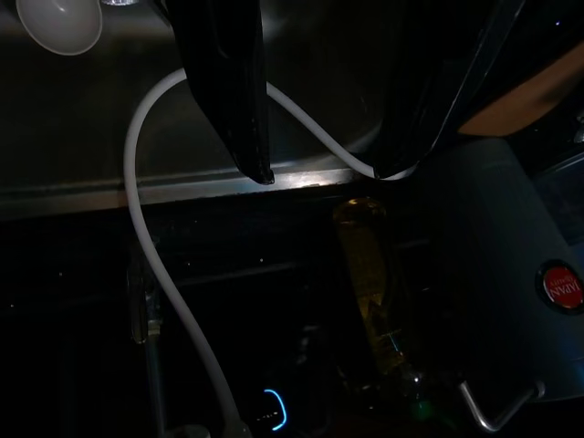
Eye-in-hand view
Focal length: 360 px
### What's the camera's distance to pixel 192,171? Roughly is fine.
38 cm.

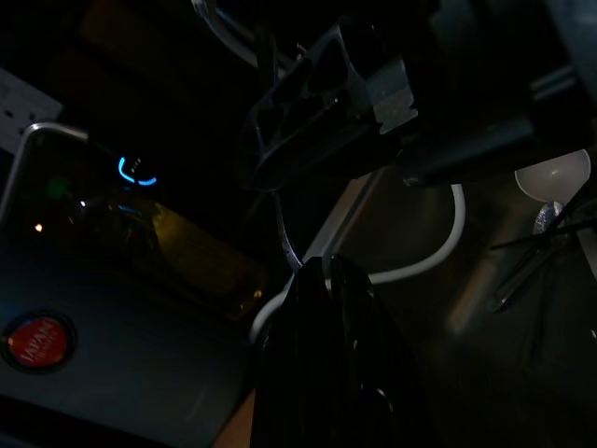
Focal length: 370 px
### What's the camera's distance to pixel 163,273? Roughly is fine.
45 cm.

